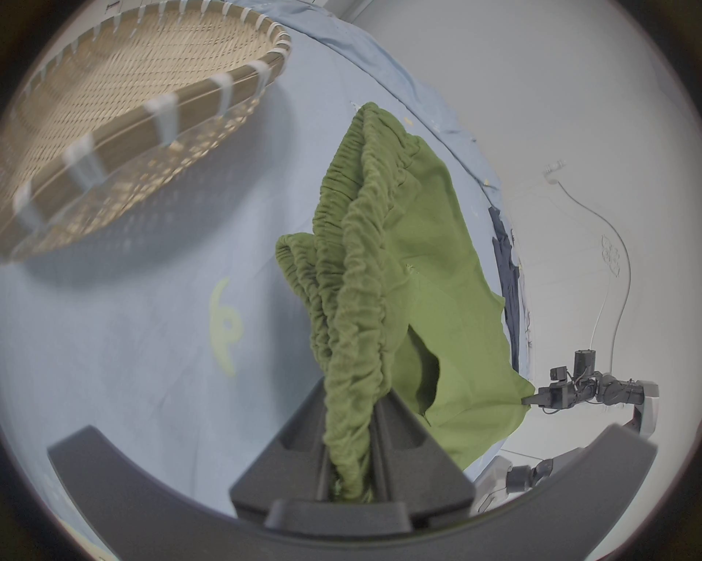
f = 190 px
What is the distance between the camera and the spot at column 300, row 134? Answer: Looks like 155 mm.
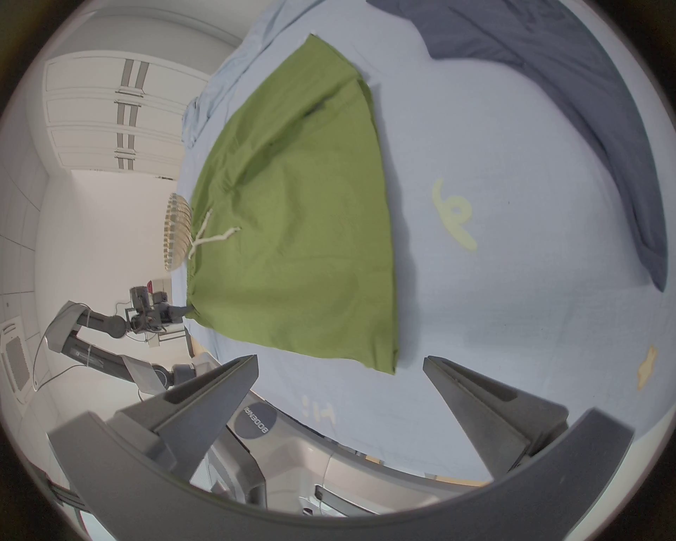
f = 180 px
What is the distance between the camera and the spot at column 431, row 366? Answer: Looks like 80 mm.
